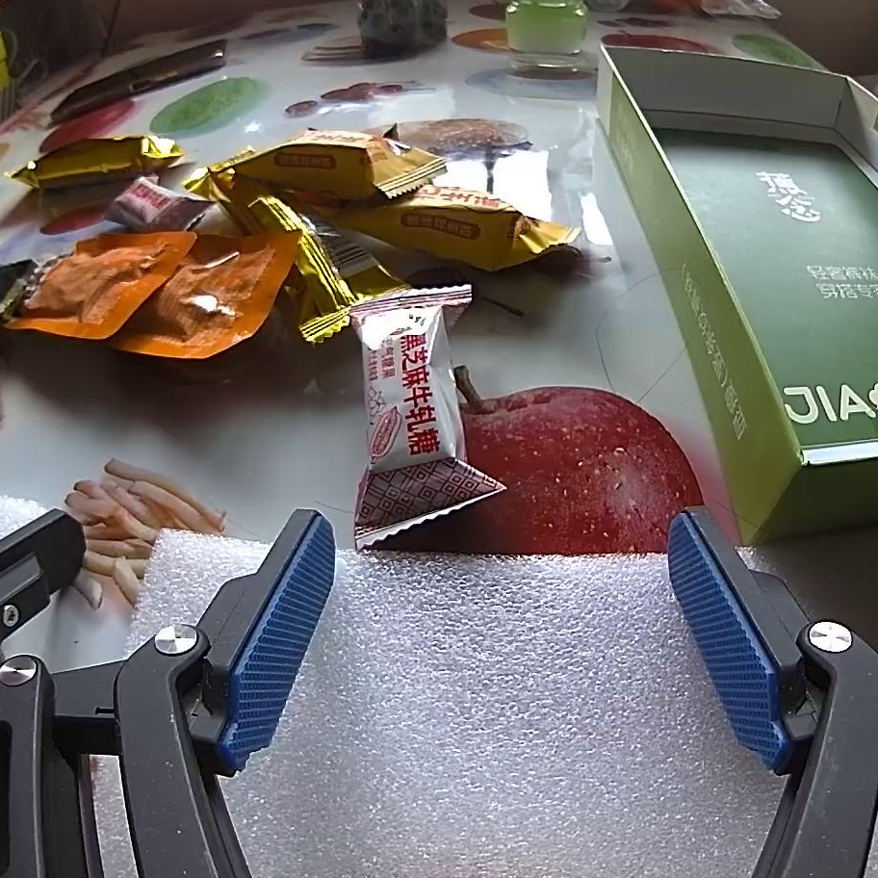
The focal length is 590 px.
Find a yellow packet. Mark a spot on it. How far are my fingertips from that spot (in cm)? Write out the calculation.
Where the fingertips would meet: at (501, 528), depth: about 12.9 cm
Yellow packet: at (452, 223), depth: about 18.3 cm
Ahead = object depth - fingertip depth = 18.3 - 12.9 = 5.4 cm
Right of the fingertips: about -1.5 cm
Down from the fingertips: about -8.1 cm
Straight-line distance = sqrt(ahead^2 + right^2 + down^2) = sqrt(5.4^2 + (-1.5)^2 + (-8.1)^2) = 9.8 cm
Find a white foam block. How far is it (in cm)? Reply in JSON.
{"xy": [506, 762], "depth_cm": 9.1}
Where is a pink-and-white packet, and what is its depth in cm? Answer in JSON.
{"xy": [421, 476], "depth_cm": 12.8}
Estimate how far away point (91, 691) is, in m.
0.060
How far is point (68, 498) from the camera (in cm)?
13.6
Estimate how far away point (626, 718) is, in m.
0.096
